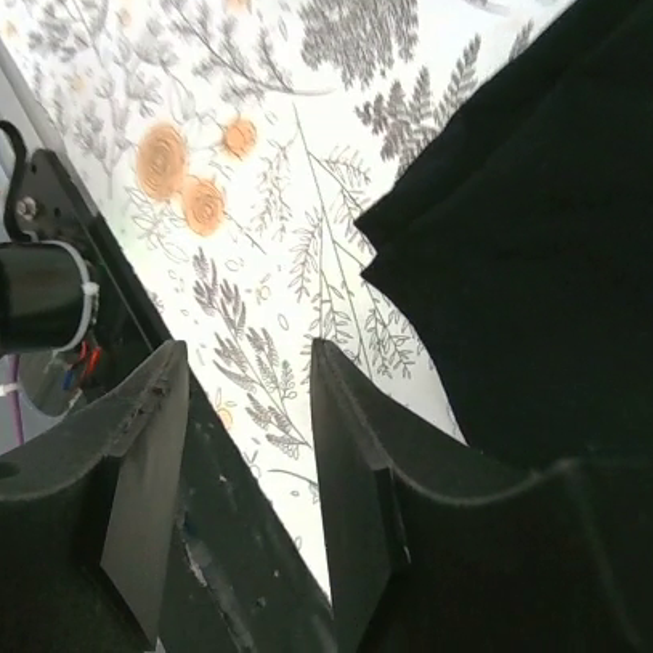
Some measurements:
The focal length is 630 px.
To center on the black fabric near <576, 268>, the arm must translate right.
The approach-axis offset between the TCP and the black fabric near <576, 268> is 4.4 cm.
